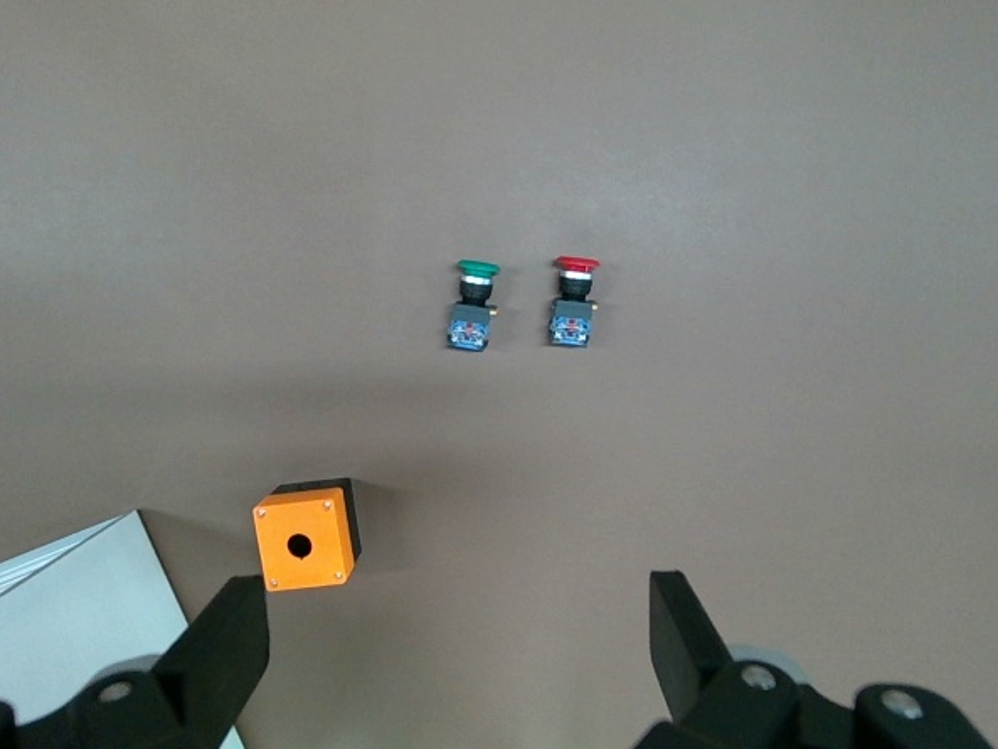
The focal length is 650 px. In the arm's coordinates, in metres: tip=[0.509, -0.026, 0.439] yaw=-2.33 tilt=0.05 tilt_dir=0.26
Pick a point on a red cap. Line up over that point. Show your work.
Red cap: pixel (571, 261)
Spot straight below the gripper: (504, 367)
Offset right in the picture ≈ 0.061 m
Offset up in the picture ≈ 0.096 m
Picture right, in the arm's axes = (cos(yaw), sin(yaw)) = (cos(-2.33), sin(-2.33)) = (-0.688, -0.725)
Picture up, in the arm's axes = (-sin(yaw), cos(yaw)) = (0.725, -0.688)
Move = offset right × picture right + offset up × picture up = 0.061 × (-0.688, -0.725) + 0.096 × (0.725, -0.688) = (0.028, -0.110) m
Goal = tip + move = (0.509, -0.026) + (0.028, -0.110) = (0.537, -0.136) m
Length of the move = √(0.028² + (-0.110)²) = 0.114 m
Lined up before the move (within 0.02 m)? 0.114 ≥ 0.02, so no
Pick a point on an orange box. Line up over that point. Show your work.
Orange box: pixel (305, 522)
Spot straight below the gripper: (504, 367)
Offset right in the picture ≈ -0.172 m
Offset up in the picture ≈ -0.126 m
Picture right, in the arm's axes = (cos(yaw), sin(yaw)) = (cos(-2.33), sin(-2.33)) = (-0.688, -0.725)
Picture up, in the arm's axes = (-sin(yaw), cos(yaw)) = (0.725, -0.688)
Move = offset right × picture right + offset up × picture up = -0.172 × (-0.688, -0.725) + (-0.126) × (0.725, -0.688) = (0.027, 0.211) m
Goal = tip + move = (0.509, -0.026) + (0.027, 0.211) = (0.536, 0.185) m
Length of the move = √(0.027² + 0.211²) = 0.213 m
Lined up before the move (within 0.02 m)? 0.213 ≥ 0.02, so no
